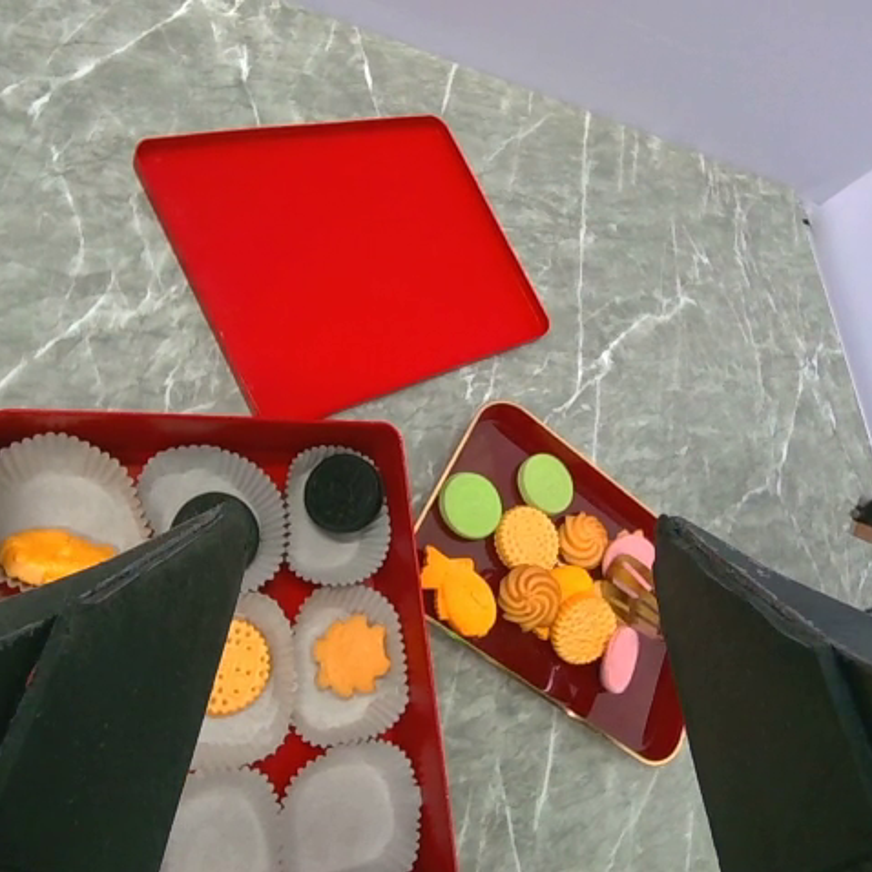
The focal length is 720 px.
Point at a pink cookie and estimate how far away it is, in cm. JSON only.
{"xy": [621, 655], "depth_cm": 47.9}
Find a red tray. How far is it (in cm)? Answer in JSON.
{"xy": [132, 436], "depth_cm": 35.4}
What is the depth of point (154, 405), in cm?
39.6
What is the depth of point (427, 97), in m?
0.58
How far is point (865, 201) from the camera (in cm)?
85.6
